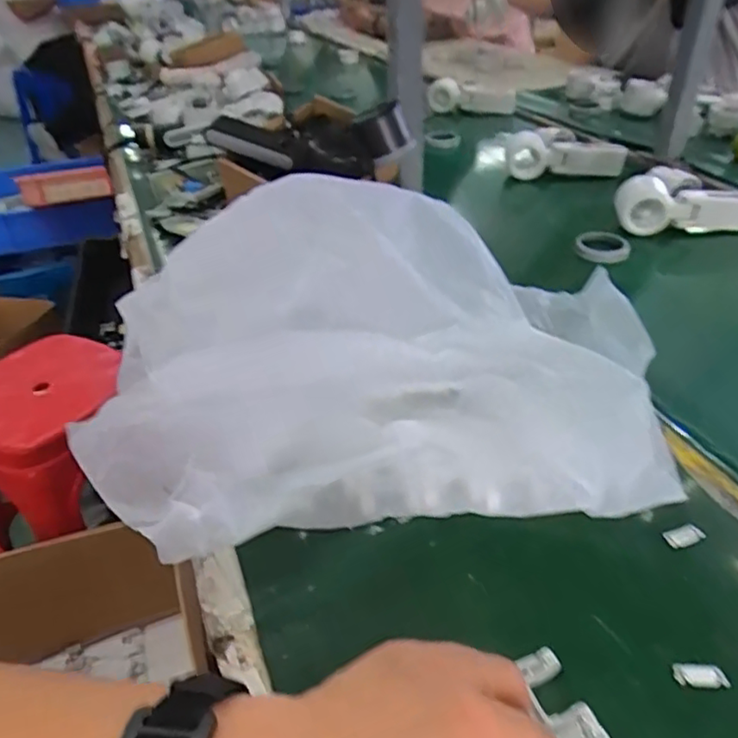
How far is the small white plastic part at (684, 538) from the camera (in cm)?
36.7
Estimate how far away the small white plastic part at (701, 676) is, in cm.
30.6
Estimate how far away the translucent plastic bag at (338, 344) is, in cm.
44.1
